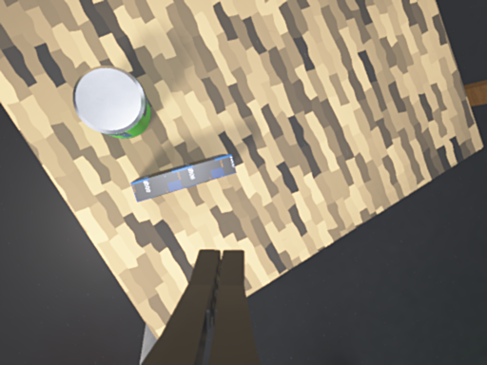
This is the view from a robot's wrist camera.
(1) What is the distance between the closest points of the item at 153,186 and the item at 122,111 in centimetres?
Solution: 6
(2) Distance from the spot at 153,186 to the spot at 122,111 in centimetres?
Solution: 9
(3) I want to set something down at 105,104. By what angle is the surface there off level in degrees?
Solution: 0
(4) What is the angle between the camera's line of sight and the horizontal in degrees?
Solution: 75
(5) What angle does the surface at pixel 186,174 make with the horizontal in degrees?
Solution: 0
